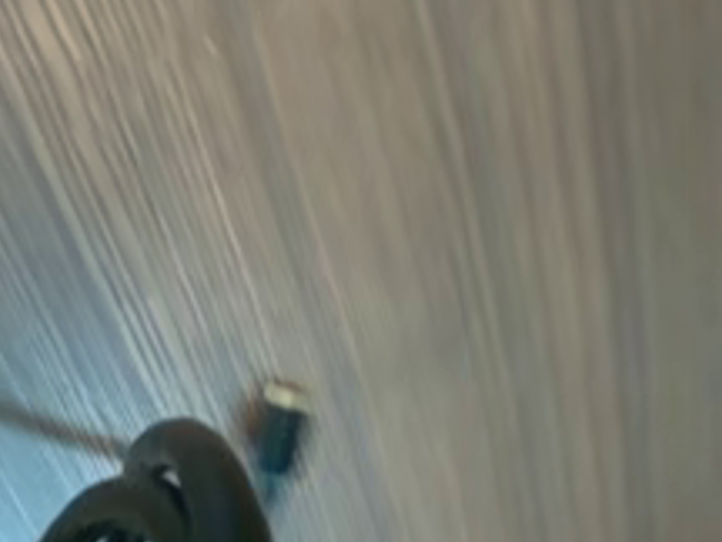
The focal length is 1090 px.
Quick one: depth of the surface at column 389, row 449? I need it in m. 0.358 meters
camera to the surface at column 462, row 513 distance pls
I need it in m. 0.388 meters
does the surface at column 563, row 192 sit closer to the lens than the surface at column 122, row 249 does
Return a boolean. False
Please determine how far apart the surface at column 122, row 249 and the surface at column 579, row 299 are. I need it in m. 0.160 meters
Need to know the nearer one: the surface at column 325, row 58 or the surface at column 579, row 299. The surface at column 325, row 58
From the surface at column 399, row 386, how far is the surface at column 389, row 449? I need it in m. 0.025 meters
